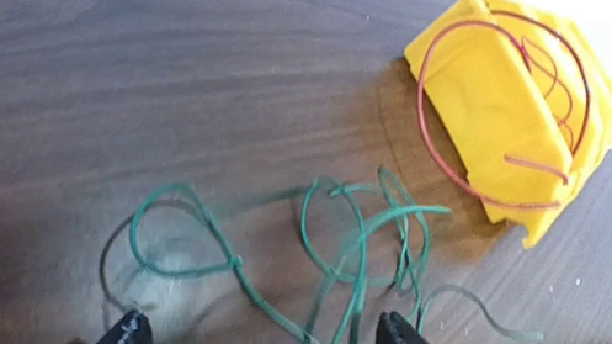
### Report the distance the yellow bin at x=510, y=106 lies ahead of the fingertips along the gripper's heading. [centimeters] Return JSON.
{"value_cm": 15.2}

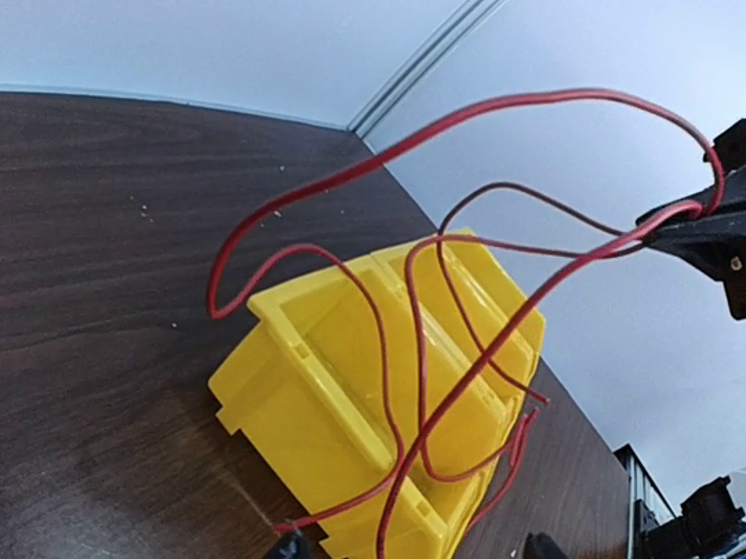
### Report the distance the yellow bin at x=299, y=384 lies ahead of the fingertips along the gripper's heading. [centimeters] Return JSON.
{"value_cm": 11.2}

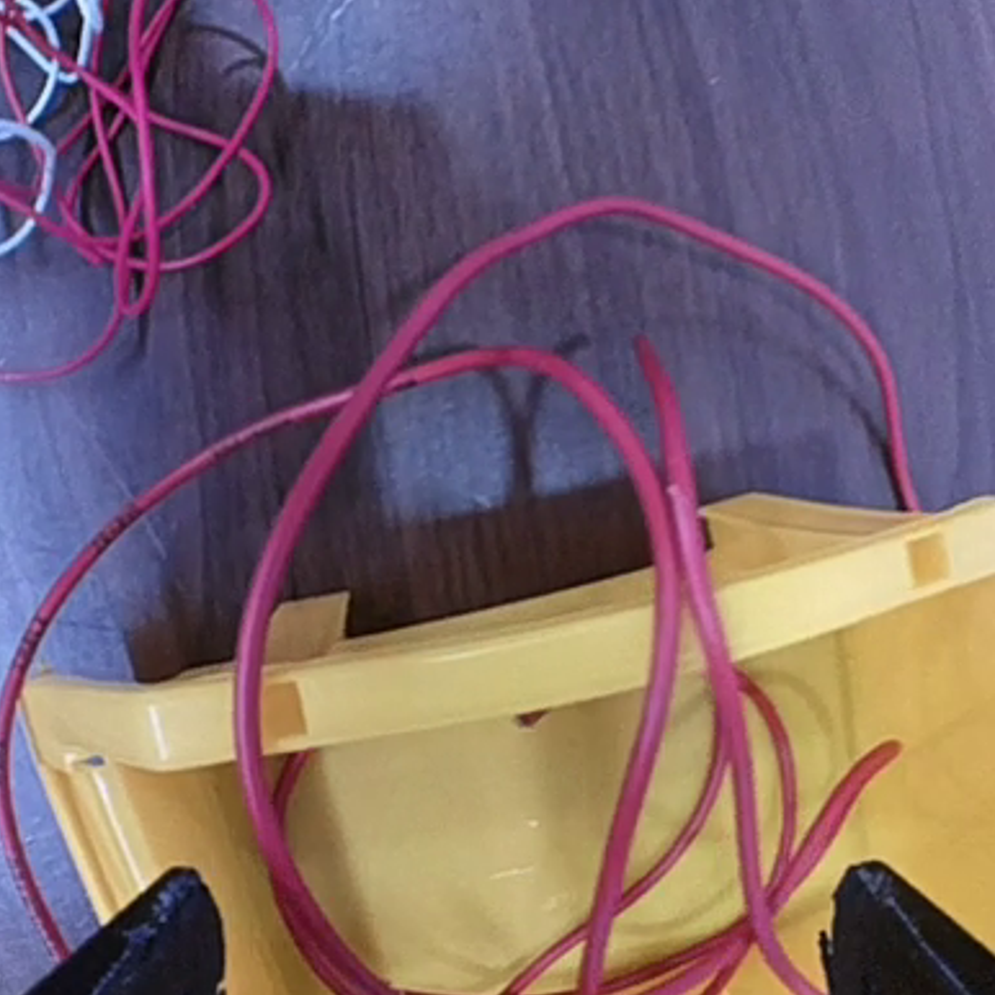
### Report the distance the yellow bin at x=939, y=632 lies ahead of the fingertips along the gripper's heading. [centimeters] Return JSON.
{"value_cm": 6.3}

